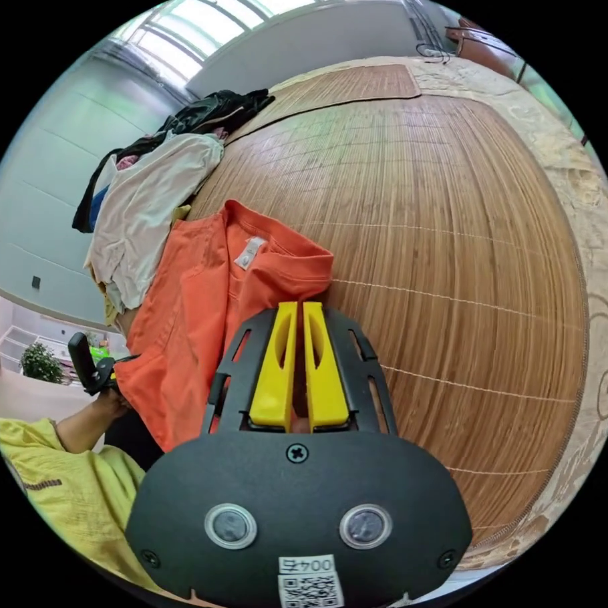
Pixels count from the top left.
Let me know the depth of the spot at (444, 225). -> Close to 6.0 inches.
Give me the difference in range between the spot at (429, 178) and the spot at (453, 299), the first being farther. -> The spot at (429, 178) sits 1.6 inches further back.
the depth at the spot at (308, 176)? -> Looks like 10.3 inches.
